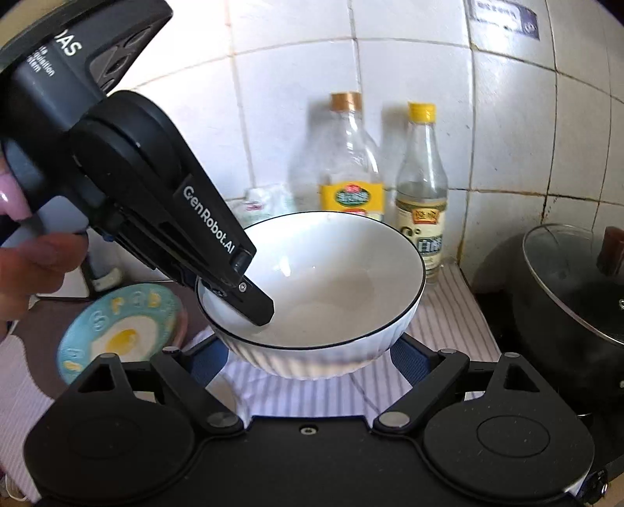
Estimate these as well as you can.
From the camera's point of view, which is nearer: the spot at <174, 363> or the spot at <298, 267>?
The spot at <174, 363>
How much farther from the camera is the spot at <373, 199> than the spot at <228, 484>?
28.1 cm
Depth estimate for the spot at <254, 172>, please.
38.4 cm
